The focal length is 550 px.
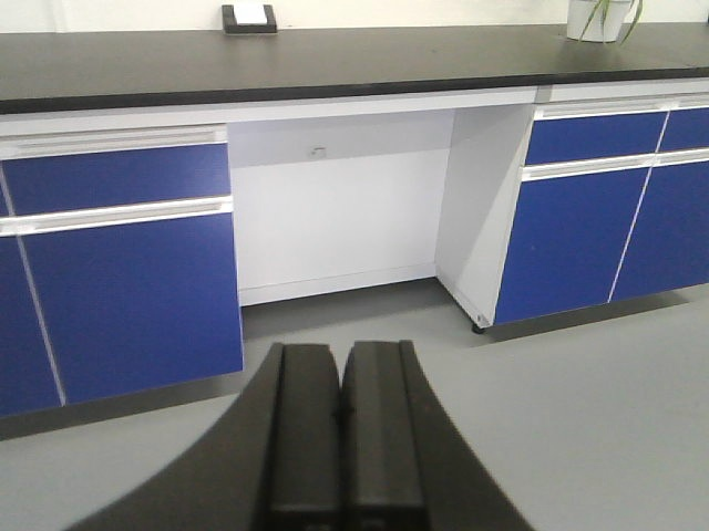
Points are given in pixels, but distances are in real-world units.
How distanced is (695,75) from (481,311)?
790mm

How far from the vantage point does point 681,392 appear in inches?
55.77

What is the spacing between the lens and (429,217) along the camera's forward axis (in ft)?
5.675

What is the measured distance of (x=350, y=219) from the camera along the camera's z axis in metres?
1.642

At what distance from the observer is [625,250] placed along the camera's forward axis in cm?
155.1

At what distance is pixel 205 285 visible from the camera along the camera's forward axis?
1187 millimetres

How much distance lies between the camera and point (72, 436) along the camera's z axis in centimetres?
124.3

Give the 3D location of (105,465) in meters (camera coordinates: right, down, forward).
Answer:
(-0.504, 0.479, 1.179)

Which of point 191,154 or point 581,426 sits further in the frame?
point 581,426

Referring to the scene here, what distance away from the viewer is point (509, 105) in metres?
1.315

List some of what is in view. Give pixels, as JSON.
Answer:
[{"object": "long matte black benchtop", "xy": [366, 61]}]

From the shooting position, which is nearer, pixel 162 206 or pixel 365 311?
pixel 162 206

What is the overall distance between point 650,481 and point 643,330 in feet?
1.965

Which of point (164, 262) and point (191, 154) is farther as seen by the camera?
point (164, 262)

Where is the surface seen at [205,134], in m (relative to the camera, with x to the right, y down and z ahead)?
(-0.258, -0.204, 1.038)

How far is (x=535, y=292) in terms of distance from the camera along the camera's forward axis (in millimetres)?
1516

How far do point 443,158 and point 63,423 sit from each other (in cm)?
121.7

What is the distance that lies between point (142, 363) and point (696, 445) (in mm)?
1273
